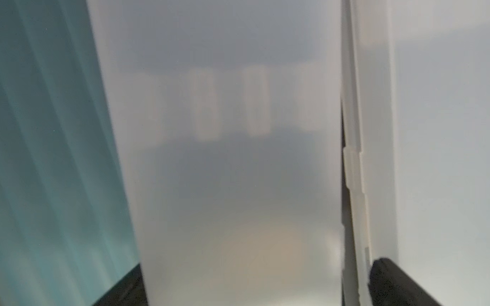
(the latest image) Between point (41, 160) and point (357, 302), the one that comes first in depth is point (41, 160).
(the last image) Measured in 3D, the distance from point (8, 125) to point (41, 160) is 0.016 m.
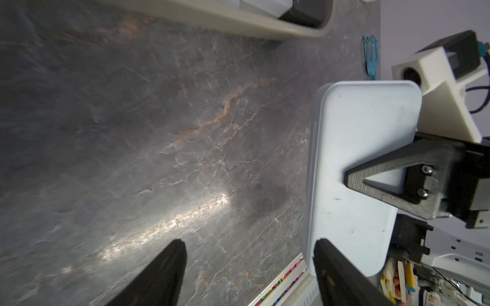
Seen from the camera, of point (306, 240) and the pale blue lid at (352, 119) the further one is point (306, 240).
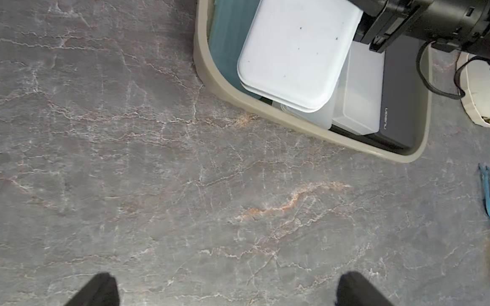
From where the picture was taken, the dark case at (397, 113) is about 0.392 m away.
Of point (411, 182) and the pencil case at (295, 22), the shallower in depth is the pencil case at (295, 22).
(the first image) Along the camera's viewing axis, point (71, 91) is 0.094 m out.
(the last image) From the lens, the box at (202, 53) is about 0.244 m away.
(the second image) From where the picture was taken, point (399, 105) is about 0.139 m away.
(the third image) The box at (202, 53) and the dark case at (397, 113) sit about 0.282 m from each other.
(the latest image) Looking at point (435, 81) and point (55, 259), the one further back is point (435, 81).
